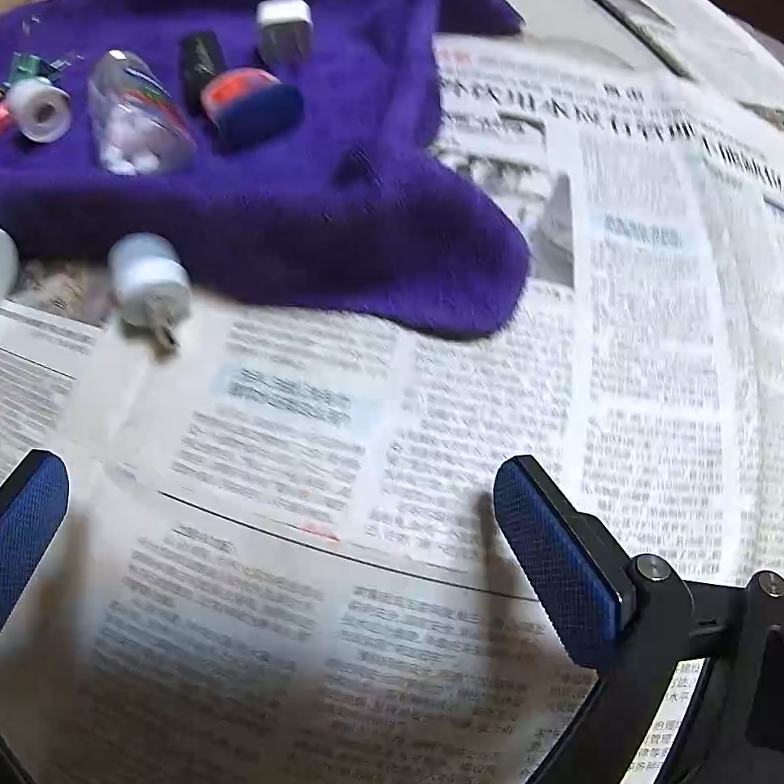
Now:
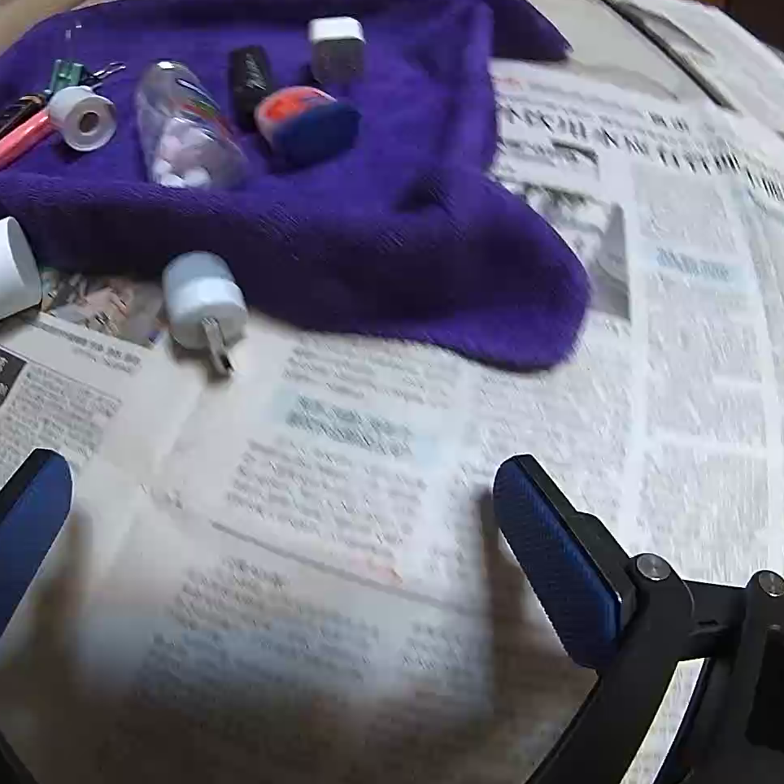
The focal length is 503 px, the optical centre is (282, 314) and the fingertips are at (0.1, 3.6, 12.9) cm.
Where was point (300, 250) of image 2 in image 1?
[242, 229]
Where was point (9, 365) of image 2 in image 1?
out of view
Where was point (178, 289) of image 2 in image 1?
[123, 271]
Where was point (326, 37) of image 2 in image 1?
[274, 19]
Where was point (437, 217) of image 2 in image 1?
[370, 193]
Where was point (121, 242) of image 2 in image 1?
[77, 229]
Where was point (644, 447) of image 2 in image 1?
[588, 412]
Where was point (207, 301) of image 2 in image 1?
[151, 281]
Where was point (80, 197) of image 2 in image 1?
[37, 187]
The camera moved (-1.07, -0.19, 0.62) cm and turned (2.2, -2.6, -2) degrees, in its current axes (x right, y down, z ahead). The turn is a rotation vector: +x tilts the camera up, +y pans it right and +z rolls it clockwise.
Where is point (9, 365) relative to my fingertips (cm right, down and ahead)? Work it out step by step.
In image 1: out of view, so can't triangulate
Depth ≈ 16.5 cm
Right of the camera ≈ -10.1 cm
Down from the camera ≈ 1.9 cm
Offset = (right, down, depth) − fingertips = (-10.1, 1.9, 16.5) − (0.1, 3.6, 12.9) = (-10.2, -1.7, 3.6) cm
Between the fingers? no
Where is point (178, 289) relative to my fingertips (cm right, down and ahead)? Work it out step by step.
In image 1: (123, 271)
Lens distortion: too large to triangulate
Depth ≈ 14.4 cm
Right of the camera = (x − centre x) × depth / focal length = (178 − 282) × 14.4 / 503 = -3.0 cm
Down from the camera = (y − centre y) × depth / focal length = (289 − 314) × 14.4 / 503 = -0.7 cm
Offset = (right, down, depth) − fingertips = (-3.0, -0.7, 14.4) − (0.1, 3.6, 12.9) = (-3.1, -4.3, 1.5) cm
Between the fingers? no
